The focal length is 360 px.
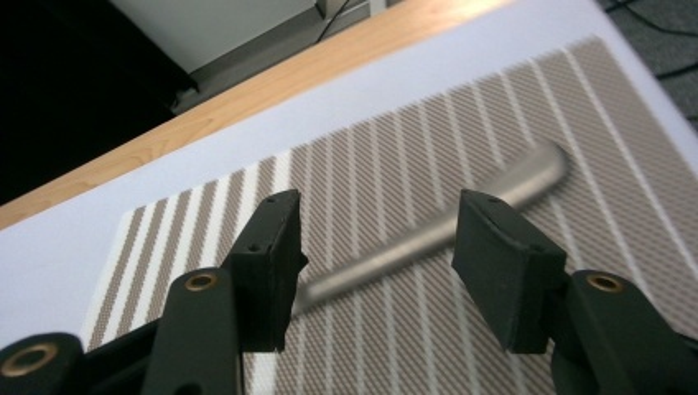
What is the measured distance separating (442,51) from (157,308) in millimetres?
208

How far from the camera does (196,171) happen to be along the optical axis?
0.244 metres

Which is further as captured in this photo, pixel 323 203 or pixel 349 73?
pixel 349 73

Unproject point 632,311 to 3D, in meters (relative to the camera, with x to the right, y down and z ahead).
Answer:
(0.046, 0.019, 0.058)

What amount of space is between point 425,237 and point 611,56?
0.106 metres

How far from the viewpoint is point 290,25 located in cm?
161.0

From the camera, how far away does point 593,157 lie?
12.8 cm

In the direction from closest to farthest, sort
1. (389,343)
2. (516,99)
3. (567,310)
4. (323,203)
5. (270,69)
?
(567,310) → (389,343) → (516,99) → (323,203) → (270,69)

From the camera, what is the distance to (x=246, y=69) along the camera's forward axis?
1.699 meters

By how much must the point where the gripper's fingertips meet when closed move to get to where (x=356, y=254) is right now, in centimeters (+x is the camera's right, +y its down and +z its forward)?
(-0.5, 1.8, 4.1)

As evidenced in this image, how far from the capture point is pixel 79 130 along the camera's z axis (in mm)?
1361

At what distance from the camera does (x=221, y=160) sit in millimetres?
237

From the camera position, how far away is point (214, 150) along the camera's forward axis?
0.247 meters

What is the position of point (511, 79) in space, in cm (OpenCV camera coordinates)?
(7.3, -5.3, 16.1)

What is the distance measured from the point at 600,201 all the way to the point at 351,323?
9.8 centimetres

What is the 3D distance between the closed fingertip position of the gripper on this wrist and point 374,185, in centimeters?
5.7

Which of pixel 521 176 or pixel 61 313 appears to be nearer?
pixel 521 176

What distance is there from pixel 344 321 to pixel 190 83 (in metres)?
1.984

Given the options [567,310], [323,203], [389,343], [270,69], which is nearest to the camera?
[567,310]

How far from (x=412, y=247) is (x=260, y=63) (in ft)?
5.606

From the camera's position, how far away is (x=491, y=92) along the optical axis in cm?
16.2

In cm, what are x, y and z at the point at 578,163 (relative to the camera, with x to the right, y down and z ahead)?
(8.4, -1.2, 12.9)

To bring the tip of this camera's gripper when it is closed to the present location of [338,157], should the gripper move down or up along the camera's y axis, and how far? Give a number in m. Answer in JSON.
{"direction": "up", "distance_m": 0.027}

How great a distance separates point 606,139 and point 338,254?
0.112m

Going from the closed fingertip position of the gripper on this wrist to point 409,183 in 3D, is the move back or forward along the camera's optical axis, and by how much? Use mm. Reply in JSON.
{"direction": "forward", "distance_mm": 46}

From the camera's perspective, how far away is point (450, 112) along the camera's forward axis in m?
0.167

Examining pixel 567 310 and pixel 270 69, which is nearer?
pixel 567 310
